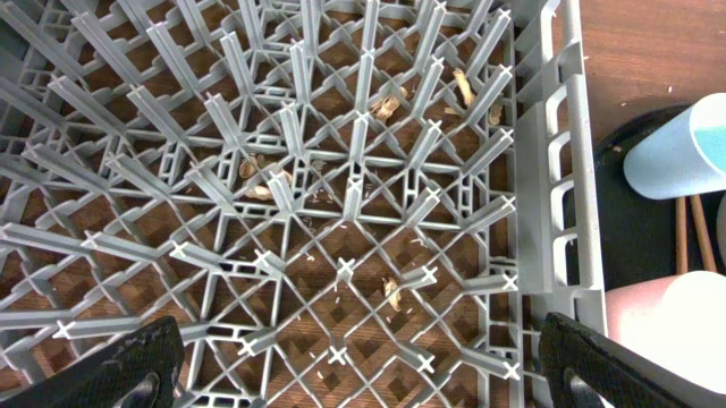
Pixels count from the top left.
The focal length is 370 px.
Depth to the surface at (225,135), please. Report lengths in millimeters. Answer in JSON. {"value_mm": 304}
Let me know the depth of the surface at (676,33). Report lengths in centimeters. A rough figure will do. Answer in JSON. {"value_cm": 42}
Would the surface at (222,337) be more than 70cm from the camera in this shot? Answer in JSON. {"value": false}
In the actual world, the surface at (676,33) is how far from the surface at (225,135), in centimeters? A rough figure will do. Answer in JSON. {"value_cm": 51}
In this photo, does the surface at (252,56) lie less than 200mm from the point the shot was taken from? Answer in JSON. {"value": false}
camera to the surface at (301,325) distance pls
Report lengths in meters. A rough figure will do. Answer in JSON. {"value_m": 0.30}
